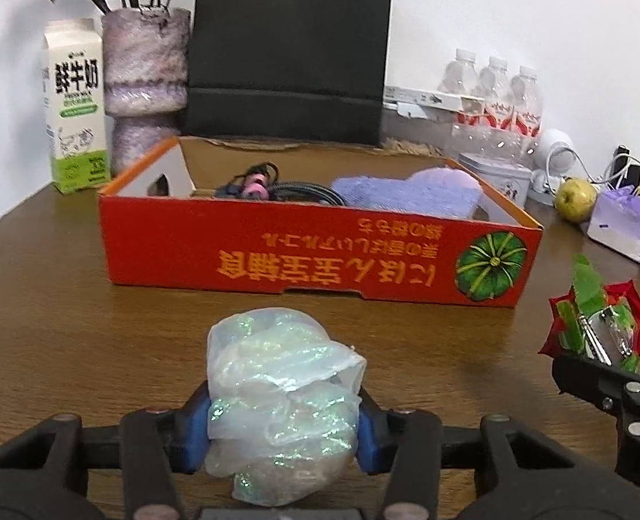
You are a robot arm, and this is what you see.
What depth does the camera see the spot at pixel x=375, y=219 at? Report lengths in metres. 0.282
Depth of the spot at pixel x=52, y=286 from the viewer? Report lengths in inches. 11.3
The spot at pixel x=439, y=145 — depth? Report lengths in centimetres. 58.9
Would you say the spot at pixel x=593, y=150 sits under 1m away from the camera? yes
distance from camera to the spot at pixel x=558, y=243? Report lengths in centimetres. 49.1
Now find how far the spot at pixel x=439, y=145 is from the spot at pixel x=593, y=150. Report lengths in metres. 0.400
